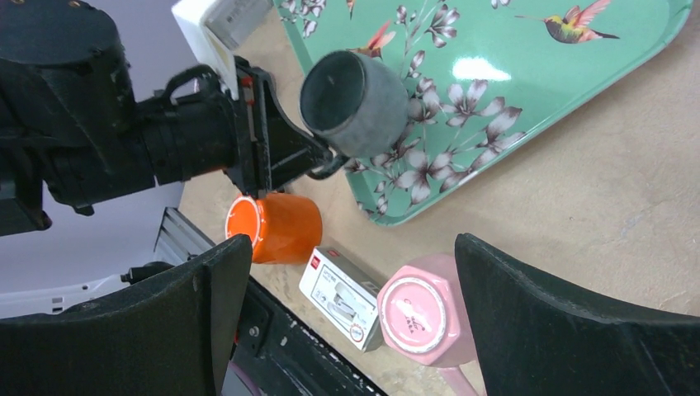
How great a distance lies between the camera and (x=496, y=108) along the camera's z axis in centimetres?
31.6

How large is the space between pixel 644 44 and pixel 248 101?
11.18 inches

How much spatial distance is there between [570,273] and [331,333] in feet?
0.85

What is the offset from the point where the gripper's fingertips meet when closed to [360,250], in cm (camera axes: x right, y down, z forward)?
(0.6, 3.7, 25.2)

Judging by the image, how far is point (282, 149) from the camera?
0.30 m

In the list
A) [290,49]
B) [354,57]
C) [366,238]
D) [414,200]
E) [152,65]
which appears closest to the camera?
[354,57]

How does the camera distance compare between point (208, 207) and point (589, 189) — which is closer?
point (589, 189)

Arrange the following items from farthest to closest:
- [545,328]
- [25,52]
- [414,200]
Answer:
[414,200] → [25,52] → [545,328]

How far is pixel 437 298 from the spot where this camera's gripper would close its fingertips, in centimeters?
9.5

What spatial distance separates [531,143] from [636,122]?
71 millimetres

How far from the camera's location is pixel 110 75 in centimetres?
17.8

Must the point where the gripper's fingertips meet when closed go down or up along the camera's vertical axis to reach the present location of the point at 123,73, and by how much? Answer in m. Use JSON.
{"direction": "up", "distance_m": 0.084}

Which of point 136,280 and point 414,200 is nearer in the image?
point 414,200

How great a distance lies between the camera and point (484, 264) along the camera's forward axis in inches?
4.60

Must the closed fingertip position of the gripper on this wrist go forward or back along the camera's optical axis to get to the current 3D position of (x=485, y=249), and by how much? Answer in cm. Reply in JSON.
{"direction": "back", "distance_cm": 3.0}

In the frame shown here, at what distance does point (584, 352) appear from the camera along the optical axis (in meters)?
0.07

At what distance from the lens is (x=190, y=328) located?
0.310 ft

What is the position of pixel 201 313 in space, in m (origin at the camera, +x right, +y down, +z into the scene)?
(-0.044, 0.031, 0.101)

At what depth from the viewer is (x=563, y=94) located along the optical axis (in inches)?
11.14

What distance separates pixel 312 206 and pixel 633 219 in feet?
1.04

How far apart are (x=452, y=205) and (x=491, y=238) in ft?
0.15

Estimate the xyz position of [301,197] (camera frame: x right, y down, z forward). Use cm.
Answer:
(-6.9, -0.8, 45.0)

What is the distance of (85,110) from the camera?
181 millimetres

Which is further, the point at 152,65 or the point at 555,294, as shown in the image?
the point at 152,65

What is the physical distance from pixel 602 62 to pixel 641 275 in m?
0.16

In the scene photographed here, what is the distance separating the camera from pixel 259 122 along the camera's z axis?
264 millimetres

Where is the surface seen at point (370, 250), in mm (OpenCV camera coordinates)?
(15, 51, 393)
